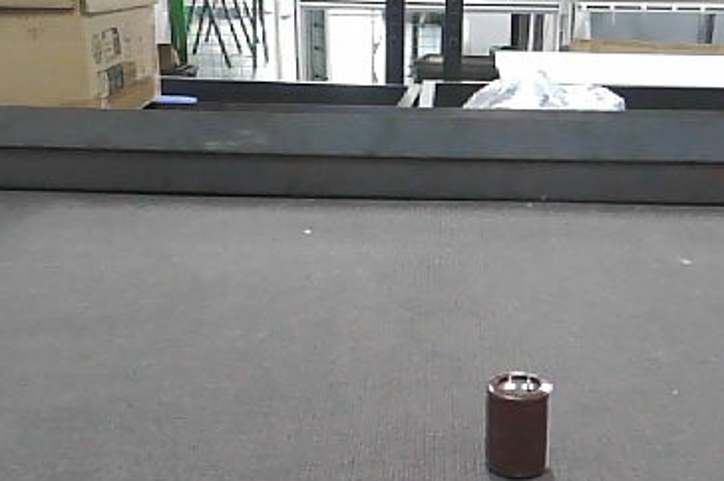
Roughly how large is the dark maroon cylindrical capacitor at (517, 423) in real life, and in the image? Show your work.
Actual size ≈ 4.8 cm
Edge pixels: (514, 478), (520, 373)
Apparent size = √((520 − 514)² + (478 − 373)²) = 105 px
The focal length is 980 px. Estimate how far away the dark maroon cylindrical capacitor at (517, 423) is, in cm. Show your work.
Distance from the camera = focal length × actual size ÷ apparent size = 980 × 4.8 ÷ 105 = 44.8 cm
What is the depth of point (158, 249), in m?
0.765
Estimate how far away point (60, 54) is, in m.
0.916
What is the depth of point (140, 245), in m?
0.775
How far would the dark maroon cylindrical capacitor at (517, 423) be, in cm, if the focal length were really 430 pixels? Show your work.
Distance from the camera = focal length × actual size ÷ apparent size = 430 × 4.8 ÷ 105 = 19.7 cm
